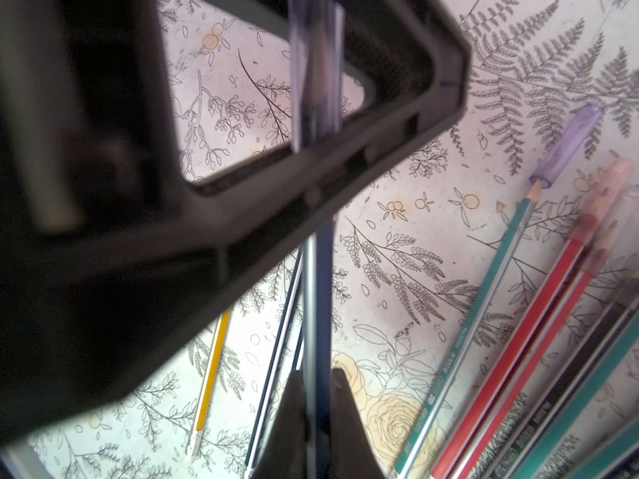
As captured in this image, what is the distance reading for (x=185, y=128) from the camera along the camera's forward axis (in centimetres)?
19.2

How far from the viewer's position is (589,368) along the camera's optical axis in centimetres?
13.5

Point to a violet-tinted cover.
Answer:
[316, 75]

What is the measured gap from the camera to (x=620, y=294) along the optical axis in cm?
13.5

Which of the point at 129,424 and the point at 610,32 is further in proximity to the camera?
the point at 129,424

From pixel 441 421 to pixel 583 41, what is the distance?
0.703ft

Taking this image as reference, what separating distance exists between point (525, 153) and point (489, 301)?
0.081m

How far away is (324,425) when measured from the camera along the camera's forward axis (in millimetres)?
73

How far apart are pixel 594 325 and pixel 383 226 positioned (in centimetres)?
11.3

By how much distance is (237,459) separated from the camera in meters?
0.165

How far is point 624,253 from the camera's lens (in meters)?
0.142

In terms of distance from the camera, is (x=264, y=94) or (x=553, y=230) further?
(x=264, y=94)

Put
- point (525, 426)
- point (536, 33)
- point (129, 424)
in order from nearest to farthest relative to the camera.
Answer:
point (525, 426)
point (536, 33)
point (129, 424)

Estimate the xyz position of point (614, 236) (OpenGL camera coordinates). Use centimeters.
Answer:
(14.7, 0.2, -13.6)

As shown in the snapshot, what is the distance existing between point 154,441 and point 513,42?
0.322 metres

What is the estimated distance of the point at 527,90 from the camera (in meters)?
0.156

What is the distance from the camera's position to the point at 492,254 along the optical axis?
5.97 inches

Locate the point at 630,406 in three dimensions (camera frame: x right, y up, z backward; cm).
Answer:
(15.2, -7.6, -13.6)
